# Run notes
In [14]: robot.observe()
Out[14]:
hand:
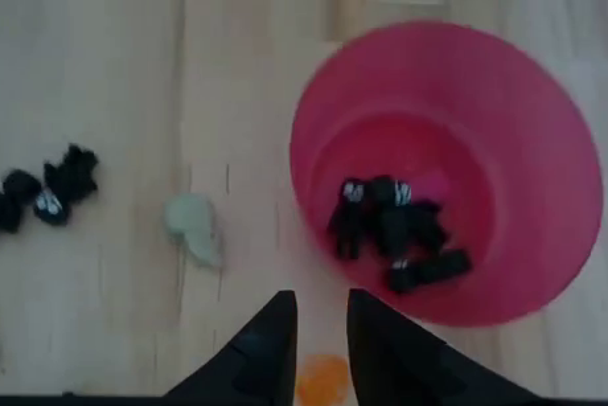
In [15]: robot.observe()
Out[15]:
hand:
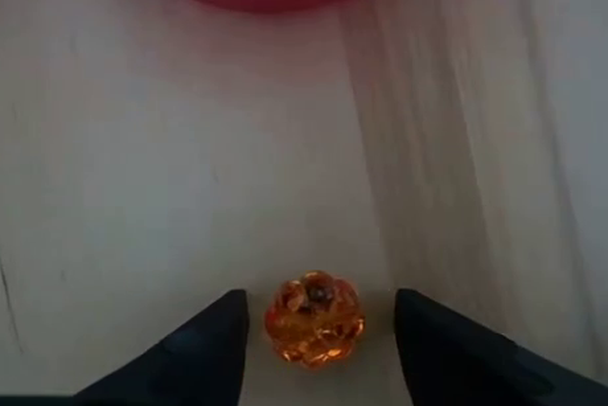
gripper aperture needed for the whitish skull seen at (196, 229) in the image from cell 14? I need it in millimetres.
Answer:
18 millimetres
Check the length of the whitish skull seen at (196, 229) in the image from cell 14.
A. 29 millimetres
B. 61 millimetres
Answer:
A. 29 millimetres
